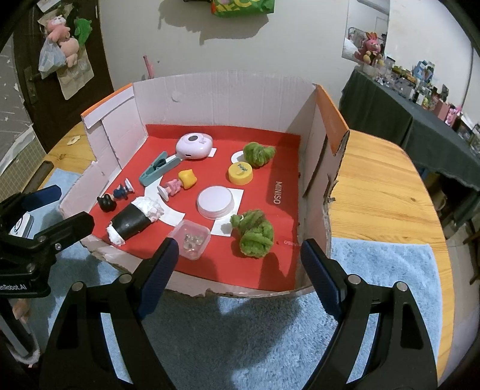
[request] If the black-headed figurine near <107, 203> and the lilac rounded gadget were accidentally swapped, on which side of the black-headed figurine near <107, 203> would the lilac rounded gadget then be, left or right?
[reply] Left.
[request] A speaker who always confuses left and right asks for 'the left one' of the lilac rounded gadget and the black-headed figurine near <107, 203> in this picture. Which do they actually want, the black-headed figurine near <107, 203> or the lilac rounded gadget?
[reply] The lilac rounded gadget.
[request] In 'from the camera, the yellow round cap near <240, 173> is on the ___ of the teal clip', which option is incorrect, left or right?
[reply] Left.
